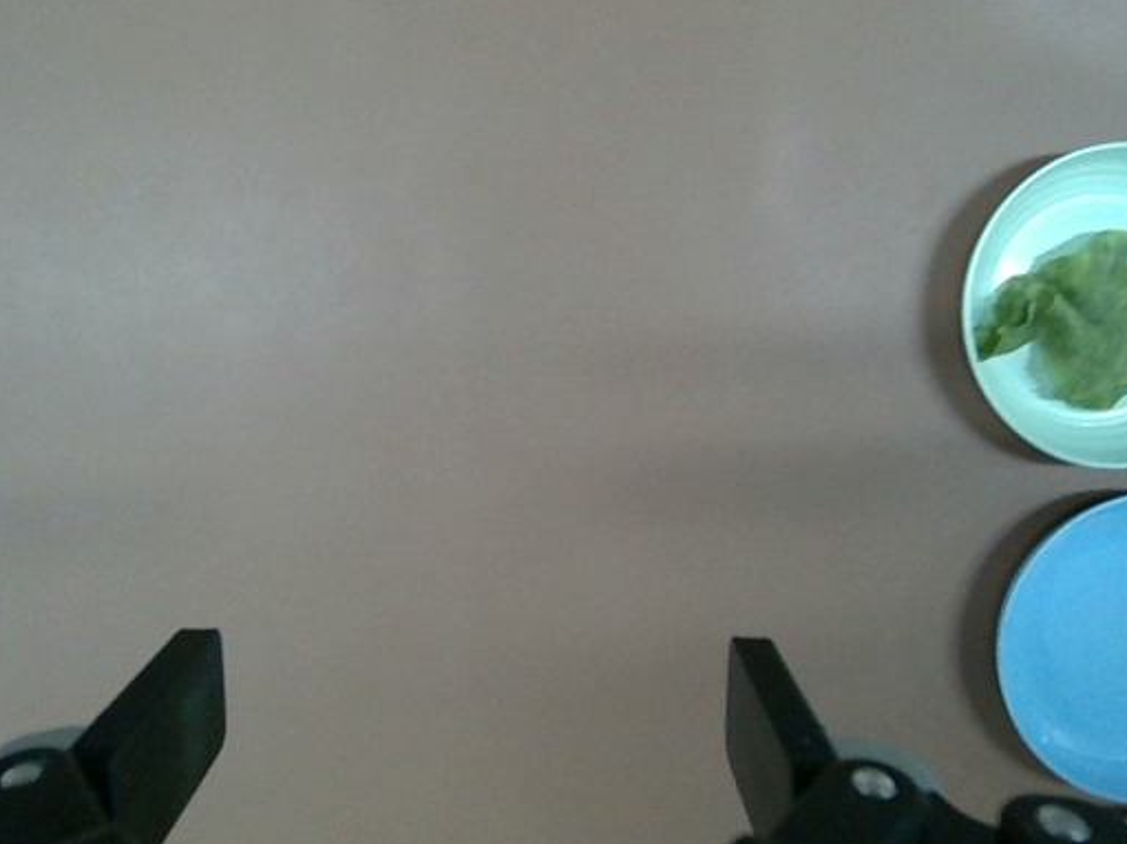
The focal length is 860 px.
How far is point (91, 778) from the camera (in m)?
0.111
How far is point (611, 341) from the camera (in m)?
0.534
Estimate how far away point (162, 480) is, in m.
0.530
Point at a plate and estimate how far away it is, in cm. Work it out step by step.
Pixel: (1114, 619)
Opposite edges: (1113, 500), (1113, 798)
Size in the image = 798 − 500 = 298 px
Physical size ≈ 18.8 cm
Distance from the camera = focal length × physical size ÷ size in the image = 860 × 18.8 ÷ 298 = 54.3 cm
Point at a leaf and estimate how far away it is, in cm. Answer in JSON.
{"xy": [1101, 310], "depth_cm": 53.0}
